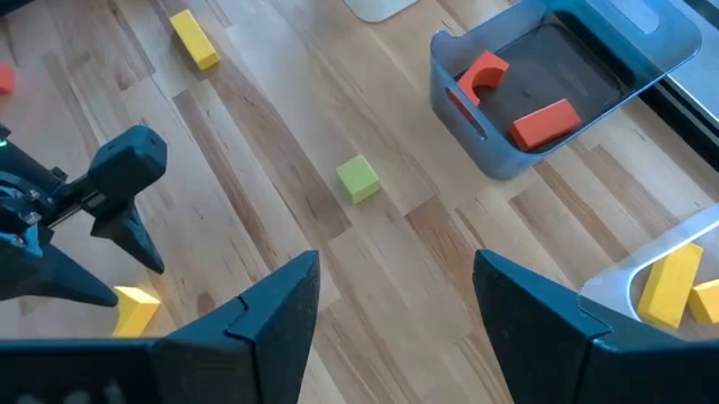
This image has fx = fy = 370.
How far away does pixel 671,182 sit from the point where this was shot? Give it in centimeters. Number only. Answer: 35.0
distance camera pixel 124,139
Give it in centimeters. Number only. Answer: 24.3
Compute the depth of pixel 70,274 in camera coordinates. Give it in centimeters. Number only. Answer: 25.1
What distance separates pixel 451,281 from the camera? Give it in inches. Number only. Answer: 13.2
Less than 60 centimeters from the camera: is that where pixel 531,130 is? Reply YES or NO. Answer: YES
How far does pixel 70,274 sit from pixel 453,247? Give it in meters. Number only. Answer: 0.303
